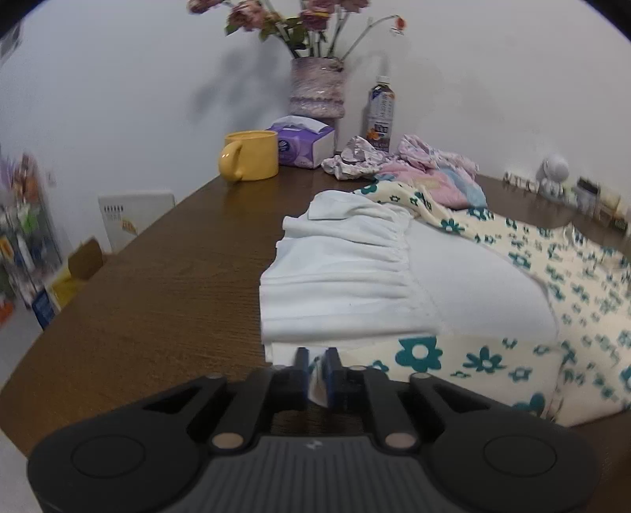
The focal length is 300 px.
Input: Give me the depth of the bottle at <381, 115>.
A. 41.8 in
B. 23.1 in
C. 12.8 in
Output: B
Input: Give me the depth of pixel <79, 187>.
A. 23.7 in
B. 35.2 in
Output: B
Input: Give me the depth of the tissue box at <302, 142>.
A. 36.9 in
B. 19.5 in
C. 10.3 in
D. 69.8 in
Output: B
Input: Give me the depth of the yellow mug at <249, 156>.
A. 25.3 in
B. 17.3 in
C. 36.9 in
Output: B
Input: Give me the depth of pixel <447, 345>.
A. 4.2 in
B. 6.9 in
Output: B
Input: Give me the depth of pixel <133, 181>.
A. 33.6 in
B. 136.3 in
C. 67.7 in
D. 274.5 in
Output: A
